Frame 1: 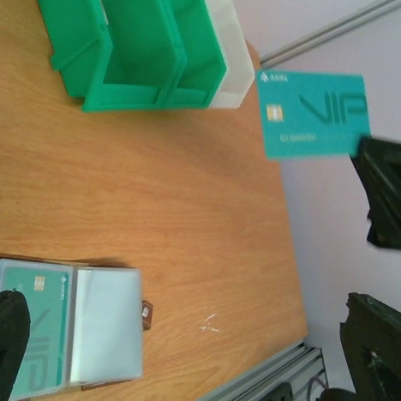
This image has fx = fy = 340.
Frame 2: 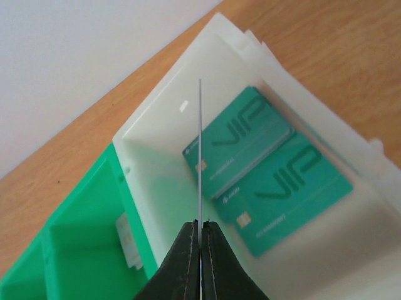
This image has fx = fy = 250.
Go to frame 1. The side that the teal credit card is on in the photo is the right.
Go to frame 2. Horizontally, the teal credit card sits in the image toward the right.
